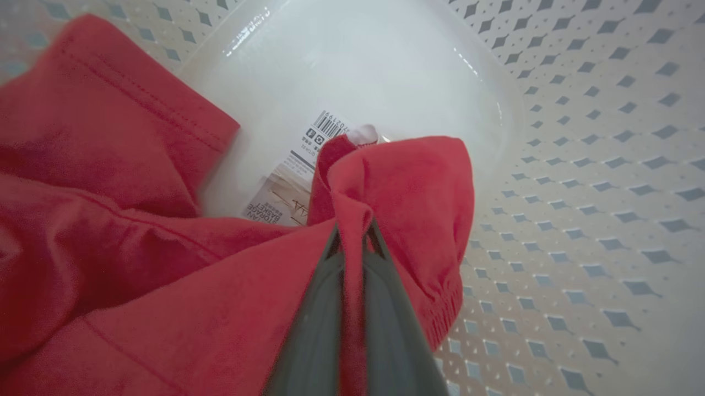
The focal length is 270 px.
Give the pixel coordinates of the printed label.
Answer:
(298,175)

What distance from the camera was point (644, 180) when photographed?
0.095m

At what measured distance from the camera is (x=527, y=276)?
0.383ft

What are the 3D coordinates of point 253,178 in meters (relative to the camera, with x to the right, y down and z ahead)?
(-0.065, -0.020, 0.169)

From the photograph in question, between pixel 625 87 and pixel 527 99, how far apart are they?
0.161 ft

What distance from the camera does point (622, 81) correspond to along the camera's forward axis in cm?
10.8

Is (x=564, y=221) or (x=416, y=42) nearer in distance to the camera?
(x=564, y=221)

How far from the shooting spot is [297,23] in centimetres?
16.4

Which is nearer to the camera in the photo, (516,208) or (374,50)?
(516,208)

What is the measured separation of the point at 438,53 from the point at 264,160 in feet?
0.436

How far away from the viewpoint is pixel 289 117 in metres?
0.172

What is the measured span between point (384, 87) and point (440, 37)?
4.5 centimetres

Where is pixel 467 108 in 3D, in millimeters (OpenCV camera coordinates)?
(77, -69, 179)

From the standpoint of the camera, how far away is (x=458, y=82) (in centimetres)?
17.7

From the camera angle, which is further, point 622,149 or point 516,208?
point 516,208

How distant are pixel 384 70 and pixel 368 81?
14 mm

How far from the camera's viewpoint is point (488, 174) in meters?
0.165

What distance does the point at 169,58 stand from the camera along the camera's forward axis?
137 millimetres

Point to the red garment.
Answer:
[137, 230]
